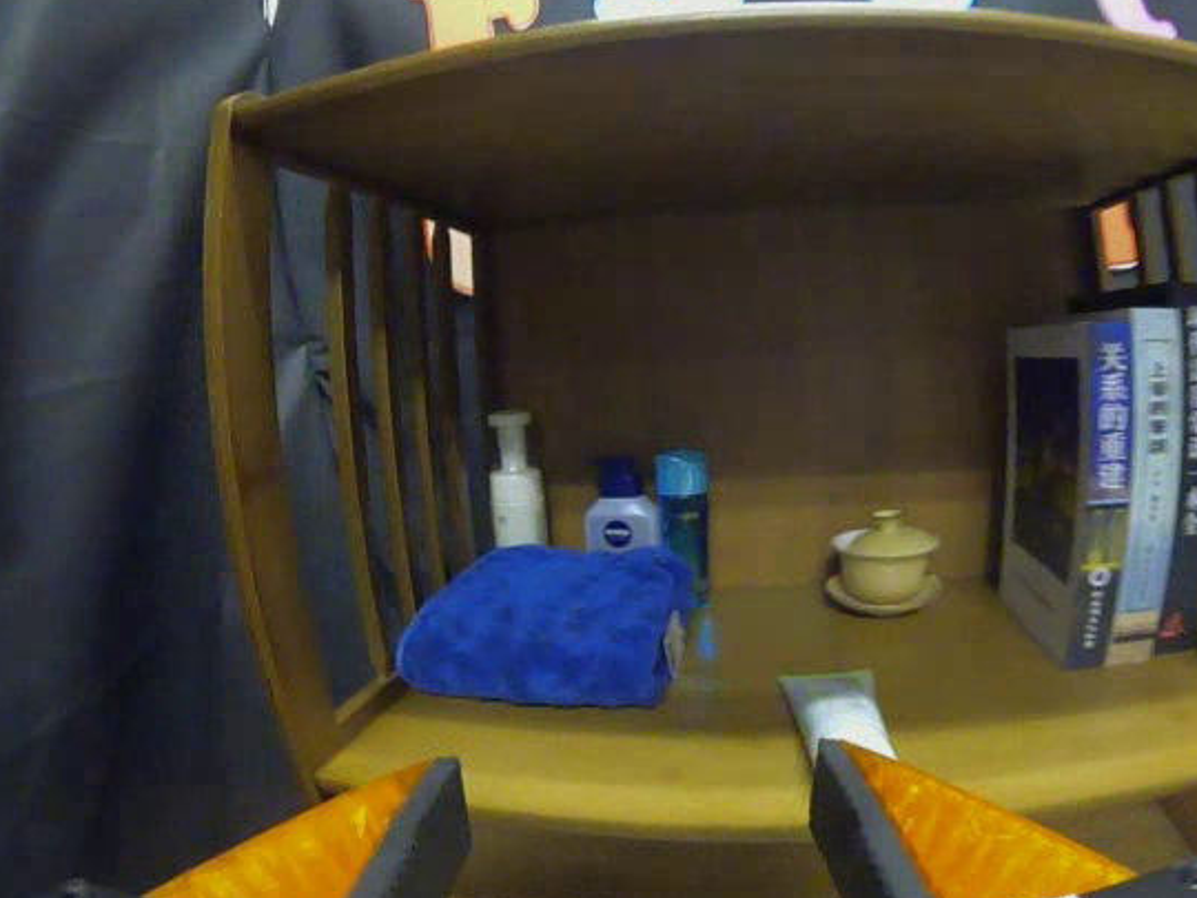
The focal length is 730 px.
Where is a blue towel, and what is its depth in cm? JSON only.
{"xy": [541, 633], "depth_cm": 45.0}
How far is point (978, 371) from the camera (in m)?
0.60
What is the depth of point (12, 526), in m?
0.55
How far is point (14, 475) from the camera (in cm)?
55.9
